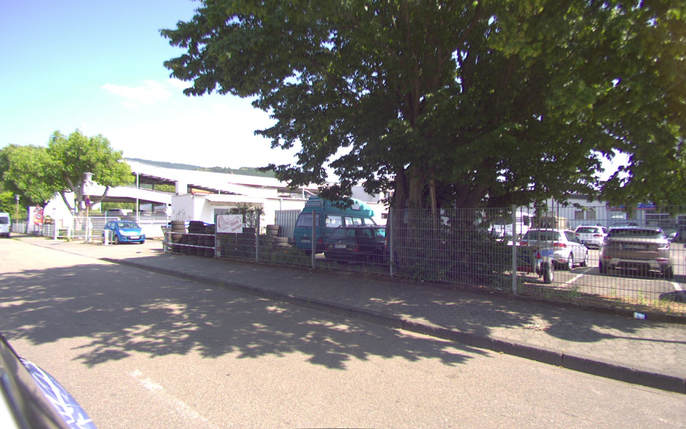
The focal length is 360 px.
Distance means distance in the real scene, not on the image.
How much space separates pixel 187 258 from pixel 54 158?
28389mm

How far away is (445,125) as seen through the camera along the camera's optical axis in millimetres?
7013

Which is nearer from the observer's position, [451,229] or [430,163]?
[430,163]

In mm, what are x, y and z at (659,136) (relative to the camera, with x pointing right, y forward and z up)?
(5425, 6019, 1267)

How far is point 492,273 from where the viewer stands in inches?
319

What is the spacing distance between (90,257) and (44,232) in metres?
23.9

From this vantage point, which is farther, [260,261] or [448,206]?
[260,261]

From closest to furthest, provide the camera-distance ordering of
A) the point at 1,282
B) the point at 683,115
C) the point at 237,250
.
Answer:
the point at 683,115 → the point at 1,282 → the point at 237,250

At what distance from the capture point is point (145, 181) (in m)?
50.6

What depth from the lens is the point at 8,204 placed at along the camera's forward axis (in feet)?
152

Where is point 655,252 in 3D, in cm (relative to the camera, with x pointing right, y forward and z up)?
(947, 1061, -115)

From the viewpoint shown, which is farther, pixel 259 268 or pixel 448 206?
pixel 259 268

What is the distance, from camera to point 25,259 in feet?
47.2

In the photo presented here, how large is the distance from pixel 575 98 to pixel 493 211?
4.00 metres

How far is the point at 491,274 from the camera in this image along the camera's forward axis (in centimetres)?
782

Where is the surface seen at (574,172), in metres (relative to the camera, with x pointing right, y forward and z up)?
(4.48, 6.75, 0.74)

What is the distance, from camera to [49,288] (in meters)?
7.85

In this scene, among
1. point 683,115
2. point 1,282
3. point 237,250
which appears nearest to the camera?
point 683,115

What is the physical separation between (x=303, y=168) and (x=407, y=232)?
3.54m

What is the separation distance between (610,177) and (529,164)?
64.3 inches

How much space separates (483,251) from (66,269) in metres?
12.3

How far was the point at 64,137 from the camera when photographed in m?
34.2

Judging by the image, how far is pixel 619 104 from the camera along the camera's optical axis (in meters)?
4.96
